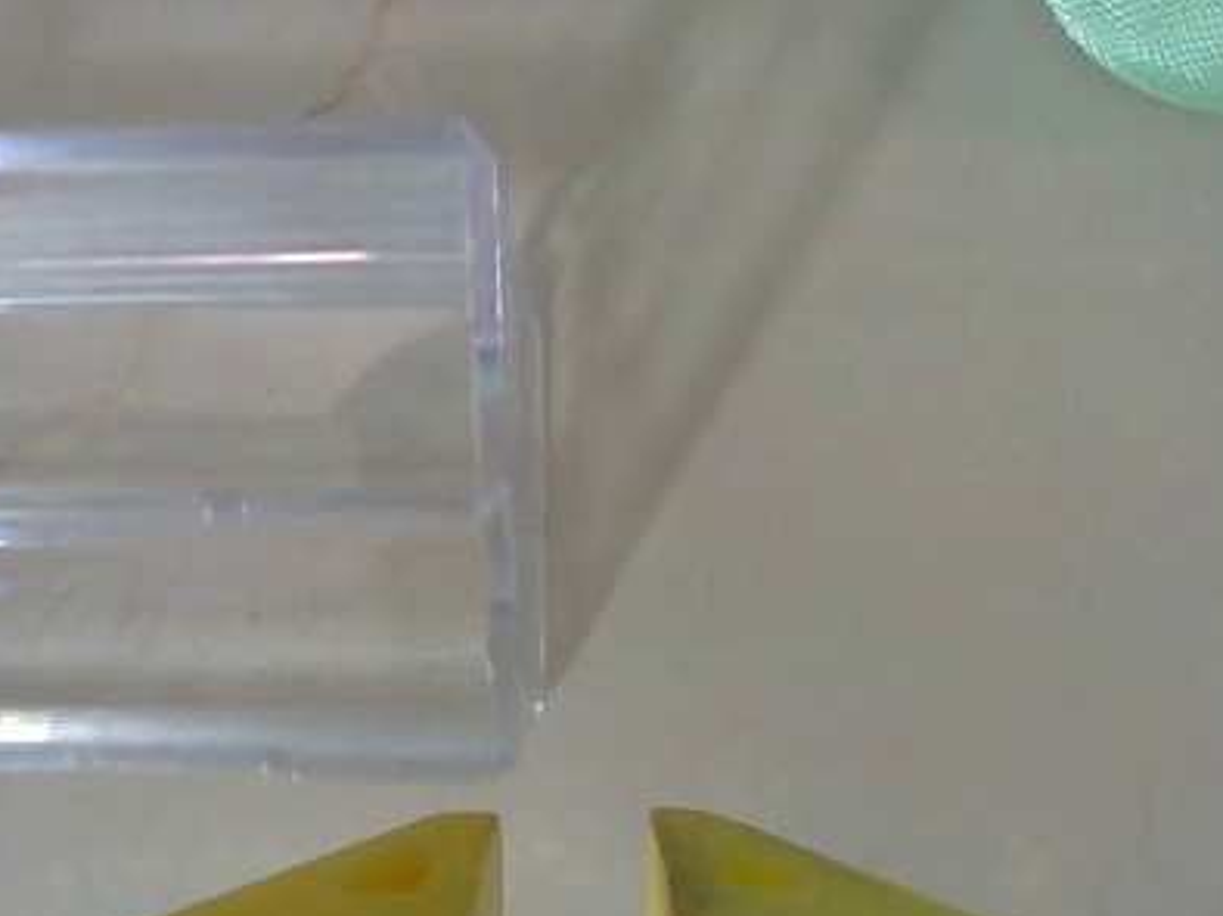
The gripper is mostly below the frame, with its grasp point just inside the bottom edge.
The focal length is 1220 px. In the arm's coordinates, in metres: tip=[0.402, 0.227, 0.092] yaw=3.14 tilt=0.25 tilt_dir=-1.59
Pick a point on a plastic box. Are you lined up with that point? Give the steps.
Plastic box: pixel (63, 451)
Going straight down, the gripper lands at: (572, 563)
Offset right in the image ≈ -0.069 m
Offset up in the image ≈ 0.016 m
Image right, in the arm's axes = (cos(yaw), sin(yaw)) = (cos(3.14), sin(3.14)) = (-1.000, 0.002)
Image up, in the arm's axes = (-sin(yaw), cos(yaw)) = (-0.002, -1.000)
Move = offset right × image right + offset up × image up = -0.069 × (-1.000, 0.002) + 0.016 × (-0.002, -1.000) = (0.069, -0.016) m
New position = tip + move = (0.402, 0.227) + (0.069, -0.016) = (0.471, 0.211) m
Distance to move = √(0.069² + (-0.016)²) = 0.071 m
Lined up (within 0.02 m)? 0.071 ≥ 0.02, so no
